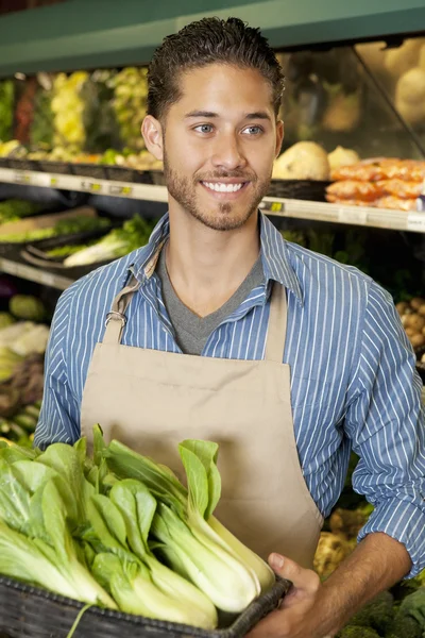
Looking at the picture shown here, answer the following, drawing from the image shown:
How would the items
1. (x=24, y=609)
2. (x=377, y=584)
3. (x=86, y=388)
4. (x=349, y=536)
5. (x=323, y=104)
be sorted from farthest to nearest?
(x=323, y=104)
(x=349, y=536)
(x=86, y=388)
(x=377, y=584)
(x=24, y=609)

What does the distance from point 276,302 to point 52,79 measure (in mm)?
4094

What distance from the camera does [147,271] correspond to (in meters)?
2.07

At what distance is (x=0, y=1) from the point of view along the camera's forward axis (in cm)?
666

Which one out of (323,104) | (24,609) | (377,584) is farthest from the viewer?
(323,104)

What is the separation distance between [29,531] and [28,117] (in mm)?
4805

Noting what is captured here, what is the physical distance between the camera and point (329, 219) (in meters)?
3.04

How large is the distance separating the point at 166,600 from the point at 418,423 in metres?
0.78

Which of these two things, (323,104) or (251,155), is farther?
(323,104)

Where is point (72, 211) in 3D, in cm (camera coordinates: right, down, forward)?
(-92, -71, 560)

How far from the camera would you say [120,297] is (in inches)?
80.4

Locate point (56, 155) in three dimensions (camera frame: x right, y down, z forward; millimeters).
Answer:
(-926, -970, 5031)

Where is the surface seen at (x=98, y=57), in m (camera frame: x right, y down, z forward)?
(-0.57, -1.31, 4.26)

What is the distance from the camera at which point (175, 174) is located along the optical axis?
76.4 inches

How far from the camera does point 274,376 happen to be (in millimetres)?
1876

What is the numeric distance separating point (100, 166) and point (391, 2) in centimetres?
194

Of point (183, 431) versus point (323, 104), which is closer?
point (183, 431)

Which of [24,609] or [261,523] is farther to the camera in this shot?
[261,523]

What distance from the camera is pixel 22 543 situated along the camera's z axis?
1.41 meters

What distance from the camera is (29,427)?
184 inches

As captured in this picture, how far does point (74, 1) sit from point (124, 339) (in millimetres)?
2796

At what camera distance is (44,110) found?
18.3ft

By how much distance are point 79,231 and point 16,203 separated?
0.80m
